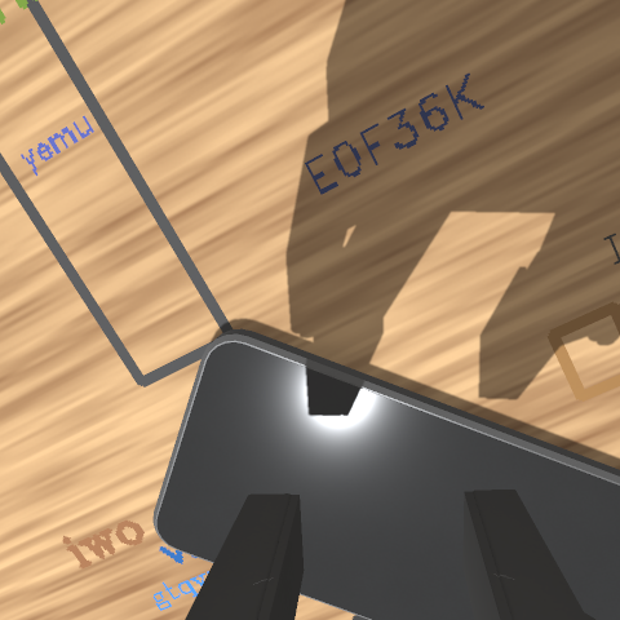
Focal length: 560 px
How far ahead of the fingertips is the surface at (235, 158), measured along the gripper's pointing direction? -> About 4.9 centimeters, forward only.
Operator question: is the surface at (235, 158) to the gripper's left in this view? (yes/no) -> Yes.
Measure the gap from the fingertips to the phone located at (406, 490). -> My estimate: 4.4 centimeters.
